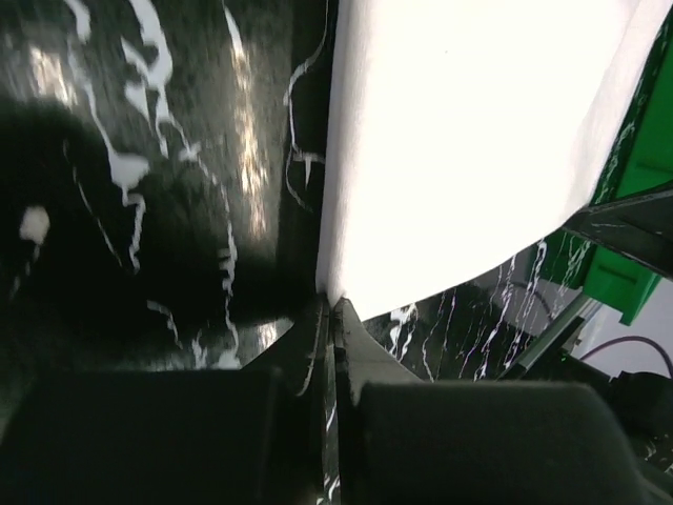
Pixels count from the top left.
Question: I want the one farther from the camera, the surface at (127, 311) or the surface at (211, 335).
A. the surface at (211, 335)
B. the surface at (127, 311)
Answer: A. the surface at (211, 335)

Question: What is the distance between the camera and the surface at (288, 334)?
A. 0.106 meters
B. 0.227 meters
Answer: A. 0.106 meters

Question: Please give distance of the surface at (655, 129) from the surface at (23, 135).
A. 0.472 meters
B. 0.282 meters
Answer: A. 0.472 meters

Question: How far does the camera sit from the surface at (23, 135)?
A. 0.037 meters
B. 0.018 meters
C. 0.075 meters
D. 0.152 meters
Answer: C. 0.075 meters

